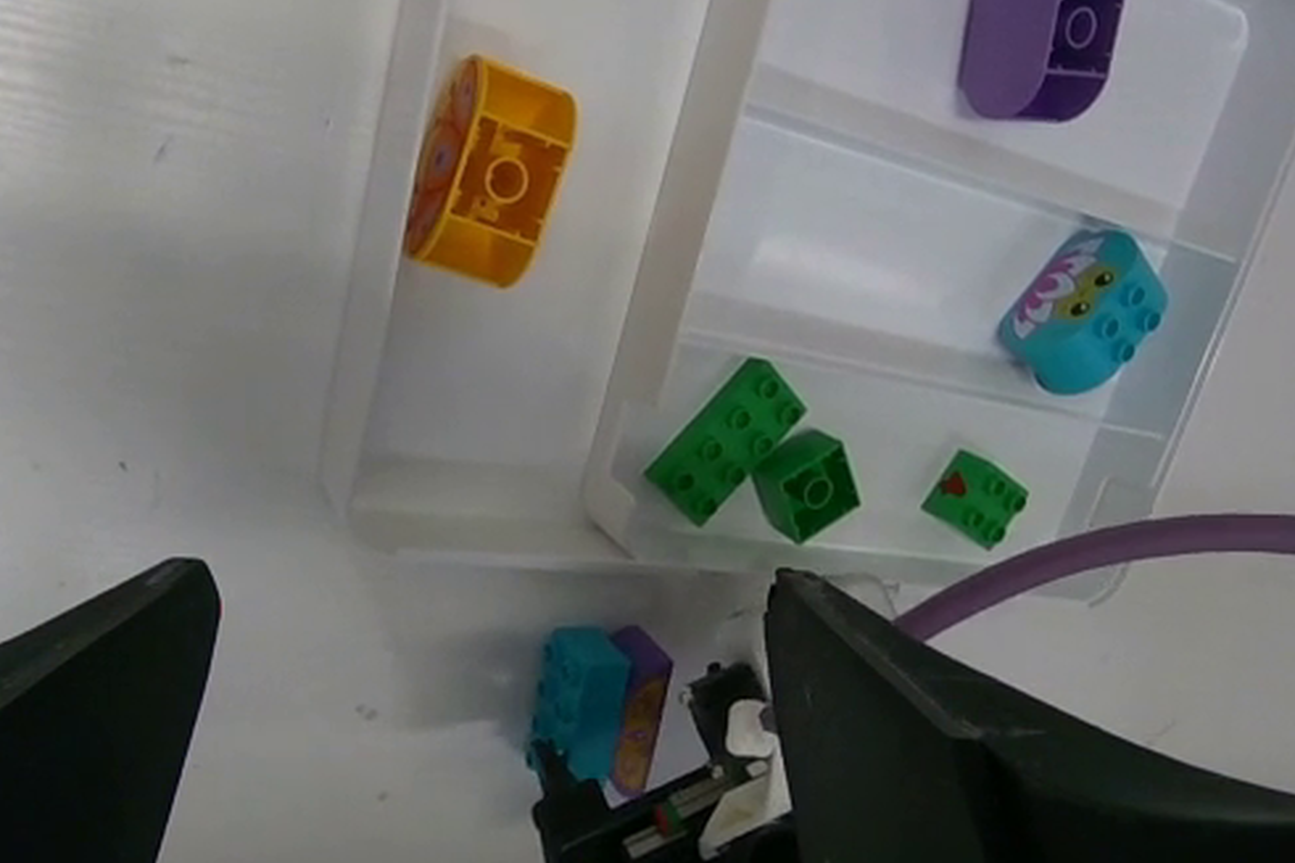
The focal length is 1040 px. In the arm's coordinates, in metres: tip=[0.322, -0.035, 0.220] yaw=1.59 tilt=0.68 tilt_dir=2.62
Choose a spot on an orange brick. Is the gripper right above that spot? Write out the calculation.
Orange brick: pixel (489, 170)
Where the gripper would land: (256, 338)
Error right in the picture ~ 0.063 m
Error up in the picture ~ 0.053 m
Picture right, in the arm's axes = (cos(yaw), sin(yaw)) = (cos(1.59), sin(1.59)) = (-0.019, 1.000)
Picture up, in the arm's axes = (-sin(yaw), cos(yaw)) = (-1.000, -0.019)
Move = error right * picture right + error up * picture up = 0.063 * (-0.019, 1.000) + 0.053 * (-1.000, -0.019) = (-0.054, 0.062) m
Target = tip + move = (0.322, -0.035) + (-0.054, 0.062) = (0.268, 0.027) m
Distance to move = sqrt((-0.054)**2 + 0.062**2) = 0.082 m
Lined up (within 0.02 m)? 0.082 >= 0.02, so no
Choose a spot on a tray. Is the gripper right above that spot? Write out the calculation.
Tray: pixel (367, 394)
Where the gripper would land: (256, 338)
Error right in the picture ~ 0.029 m
Error up in the picture ~ -0.016 m
Picture right, in the arm's axes = (cos(yaw), sin(yaw)) = (cos(1.59), sin(1.59)) = (-0.019, 1.000)
Picture up, in the arm's axes = (-sin(yaw), cos(yaw)) = (-1.000, -0.019)
Move = error right * picture right + error up * picture up = 0.029 * (-0.019, 1.000) + (-0.016) * (-1.000, -0.019) = (0.015, 0.029) m
Target = tip + move = (0.322, -0.035) + (0.015, 0.029) = (0.337, -0.006) m
Distance to move = sqrt(0.015**2 + 0.029**2) = 0.033 m
Lined up (within 0.02 m)? 0.033 >= 0.02, so no
